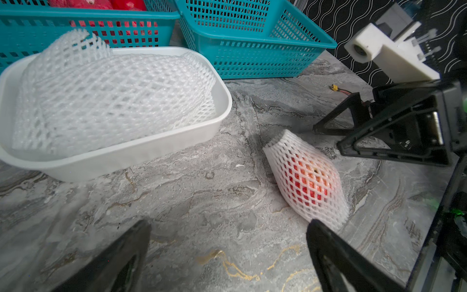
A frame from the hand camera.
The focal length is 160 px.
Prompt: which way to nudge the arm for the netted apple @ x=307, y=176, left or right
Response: right

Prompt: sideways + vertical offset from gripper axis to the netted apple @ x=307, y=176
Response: right 3.8 in and down 1.7 in

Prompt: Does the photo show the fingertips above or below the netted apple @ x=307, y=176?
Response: below

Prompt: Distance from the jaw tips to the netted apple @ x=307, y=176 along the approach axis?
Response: approx. 3.9 in

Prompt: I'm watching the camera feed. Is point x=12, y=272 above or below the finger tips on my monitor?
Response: below

